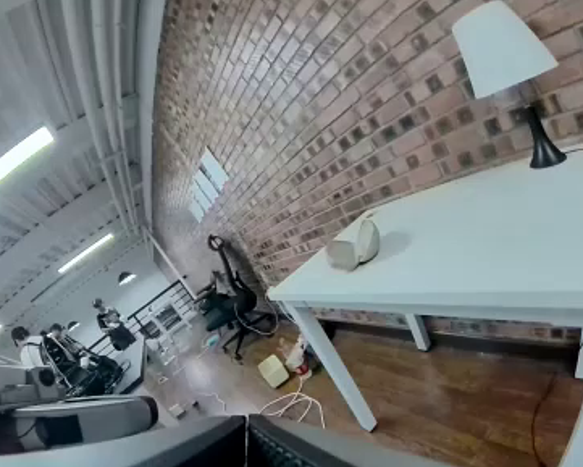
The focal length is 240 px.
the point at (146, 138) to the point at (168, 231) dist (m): 1.9
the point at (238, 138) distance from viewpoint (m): 1.4
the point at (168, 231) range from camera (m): 3.8
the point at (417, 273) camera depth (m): 0.4
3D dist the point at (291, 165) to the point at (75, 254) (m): 4.3
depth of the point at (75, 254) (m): 3.3
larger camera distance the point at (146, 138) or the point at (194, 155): point at (146, 138)
